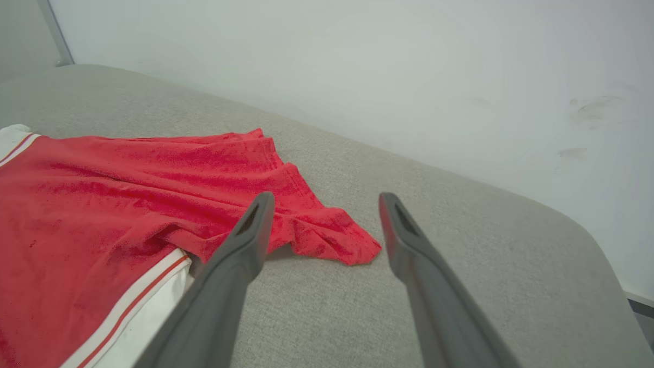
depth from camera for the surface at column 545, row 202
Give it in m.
Around 0.584 m.
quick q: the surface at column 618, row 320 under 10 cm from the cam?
no
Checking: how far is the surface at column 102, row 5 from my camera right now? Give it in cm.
About 70.3 cm.
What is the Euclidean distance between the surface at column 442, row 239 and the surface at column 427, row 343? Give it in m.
Close to 0.278 m.
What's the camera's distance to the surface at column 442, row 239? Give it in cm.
Somewhere near 31.6 cm.
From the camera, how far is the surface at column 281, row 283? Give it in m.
Somewhere near 0.246 m.
